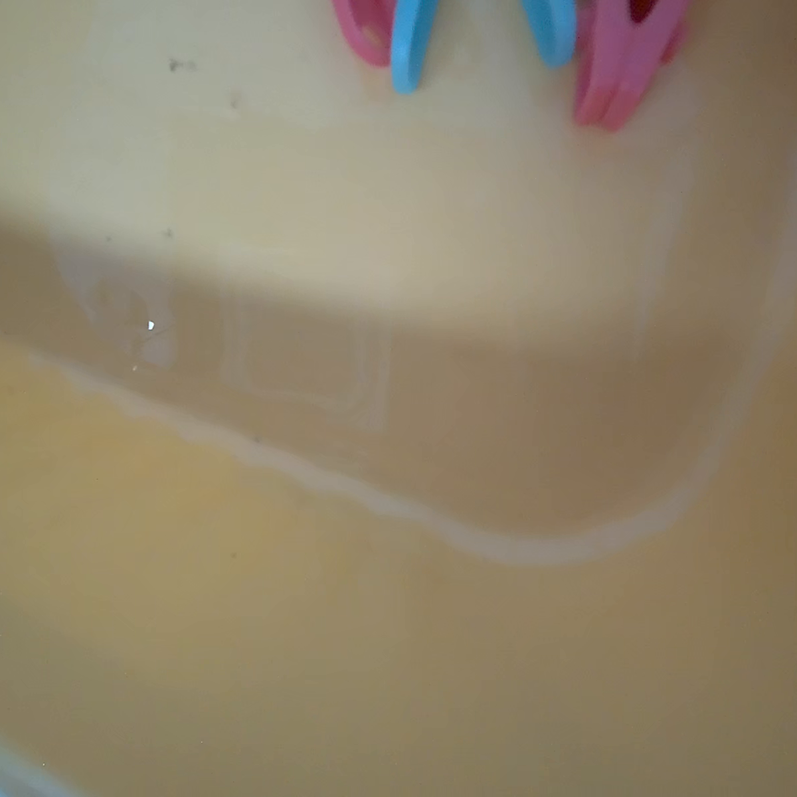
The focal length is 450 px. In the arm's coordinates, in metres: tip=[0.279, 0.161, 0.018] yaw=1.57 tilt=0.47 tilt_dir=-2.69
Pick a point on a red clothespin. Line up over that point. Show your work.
Red clothespin: at (631, 34)
Spot straight below the gripper: (382, 645)
Error right in the image ≈ 0.042 m
Error up in the image ≈ 0.105 m
Image right, in the arm's axes = (cos(yaw), sin(yaw)) = (cos(1.57), sin(1.57)) = (0.001, 1.000)
Image up, in the arm's axes = (-sin(yaw), cos(yaw)) = (-1.000, 0.001)
Move = error right · image right + error up · image up = 0.042 · (0.001, 1.000) + 0.105 · (-1.000, 0.001) = (-0.105, 0.042) m
Target = tip + move = (0.279, 0.161) + (-0.105, 0.042) = (0.174, 0.203) m
Length of the move = √((-0.105)² + 0.042²) = 0.113 m
Lined up before moving (within 0.02 m)? 0.113 ≥ 0.02, so no
